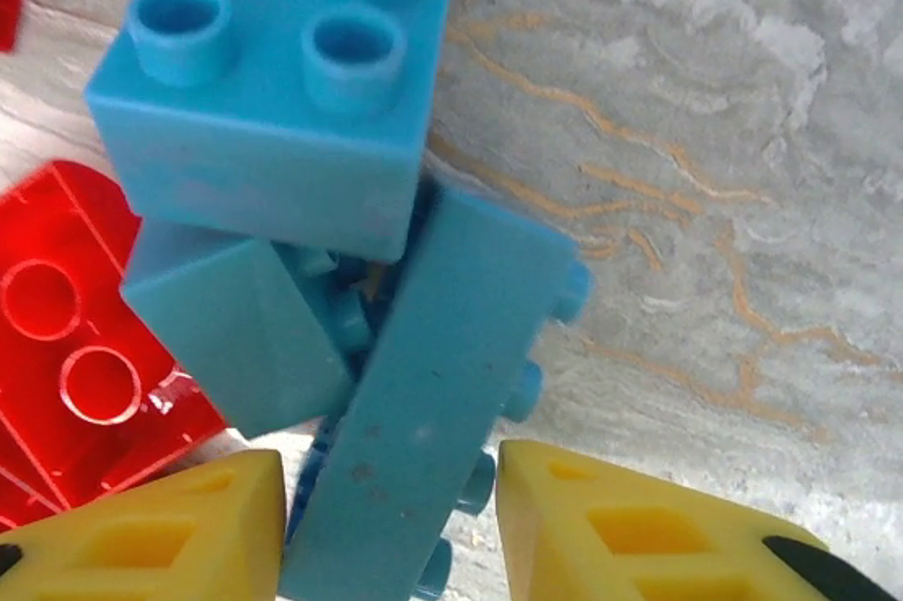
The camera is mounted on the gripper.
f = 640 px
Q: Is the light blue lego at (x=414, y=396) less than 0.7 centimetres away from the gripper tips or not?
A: no
